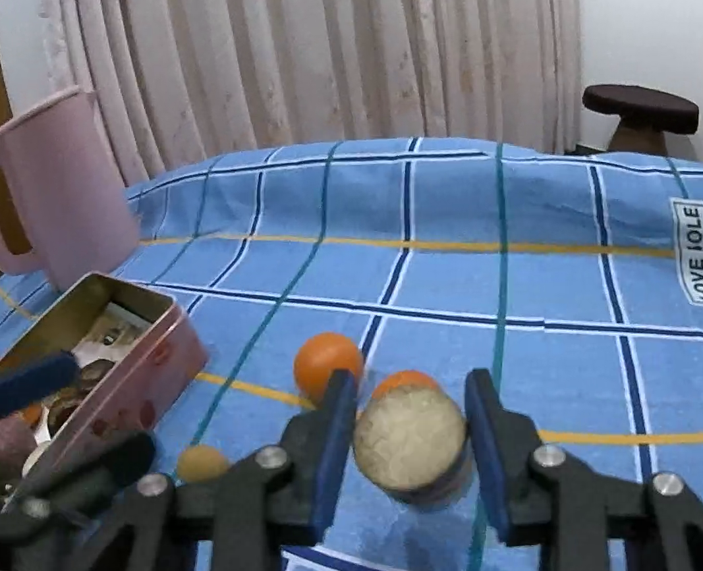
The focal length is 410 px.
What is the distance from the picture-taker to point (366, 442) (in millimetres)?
106

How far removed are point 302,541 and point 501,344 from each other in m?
0.18

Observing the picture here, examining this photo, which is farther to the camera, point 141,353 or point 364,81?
point 364,81

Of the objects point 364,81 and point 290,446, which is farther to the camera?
point 364,81

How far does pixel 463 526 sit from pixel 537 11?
219.6 centimetres

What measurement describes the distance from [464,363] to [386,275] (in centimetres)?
10.2

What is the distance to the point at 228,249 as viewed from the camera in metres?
0.38

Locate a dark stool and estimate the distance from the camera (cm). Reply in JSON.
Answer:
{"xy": [640, 112], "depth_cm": 135.8}

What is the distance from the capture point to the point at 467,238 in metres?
0.30

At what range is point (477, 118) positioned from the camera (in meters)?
1.60

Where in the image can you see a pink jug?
[46,208]

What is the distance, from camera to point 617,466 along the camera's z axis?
139 mm

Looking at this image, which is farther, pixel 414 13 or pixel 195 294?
pixel 414 13

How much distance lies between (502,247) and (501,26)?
5.806 ft

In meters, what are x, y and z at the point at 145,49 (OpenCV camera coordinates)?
(-0.551, -0.591, 0.808)

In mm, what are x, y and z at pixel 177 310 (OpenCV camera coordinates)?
(-109, 16, 235)

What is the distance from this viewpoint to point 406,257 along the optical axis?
31.0 cm

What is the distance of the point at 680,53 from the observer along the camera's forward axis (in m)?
1.39

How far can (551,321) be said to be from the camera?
223mm
